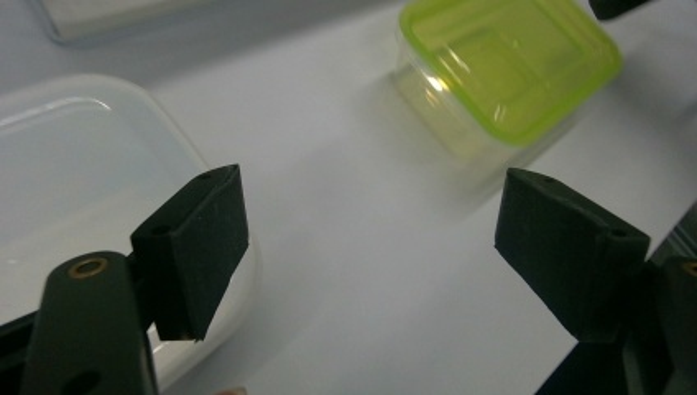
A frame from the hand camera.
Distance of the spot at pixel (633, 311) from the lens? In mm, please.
Estimated at 74 millimeters.
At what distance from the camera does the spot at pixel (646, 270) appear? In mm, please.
Roughly 72 millimeters.
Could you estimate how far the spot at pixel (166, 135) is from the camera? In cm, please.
I'd say 19.7 centimeters.
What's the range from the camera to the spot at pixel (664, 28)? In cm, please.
I'd say 38.0 centimeters.
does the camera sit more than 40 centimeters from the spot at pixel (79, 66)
nope
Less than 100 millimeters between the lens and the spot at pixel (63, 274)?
yep
